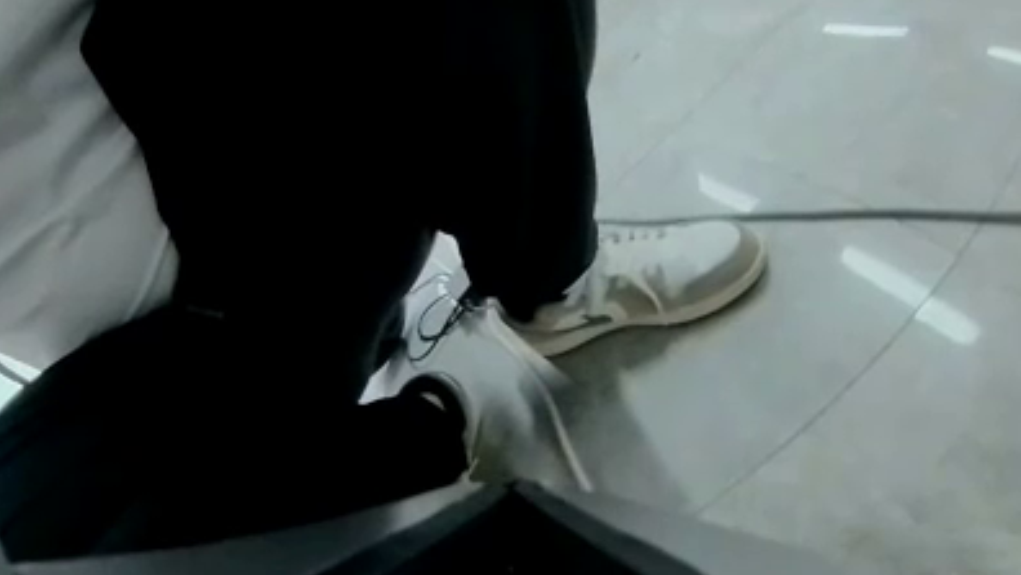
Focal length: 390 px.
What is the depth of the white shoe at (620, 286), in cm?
35.3
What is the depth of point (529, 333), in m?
0.408
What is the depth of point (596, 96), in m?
0.781
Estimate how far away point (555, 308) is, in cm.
37.4
